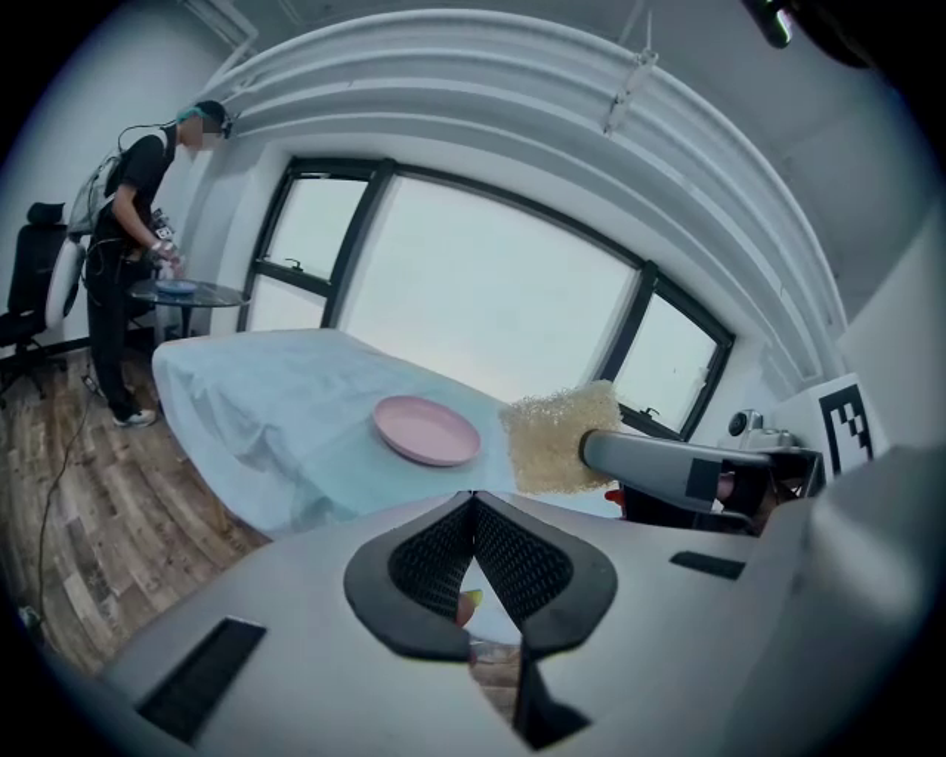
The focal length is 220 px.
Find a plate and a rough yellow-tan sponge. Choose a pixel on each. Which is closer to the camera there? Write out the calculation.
Plate: pixel (419, 426), depth ~ 51.9 cm
Rough yellow-tan sponge: pixel (547, 429), depth ~ 14.1 cm
Compare the depths: 14.1 < 51.9
Answer: rough yellow-tan sponge
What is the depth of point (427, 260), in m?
1.221
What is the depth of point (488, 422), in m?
0.711
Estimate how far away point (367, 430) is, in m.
0.416
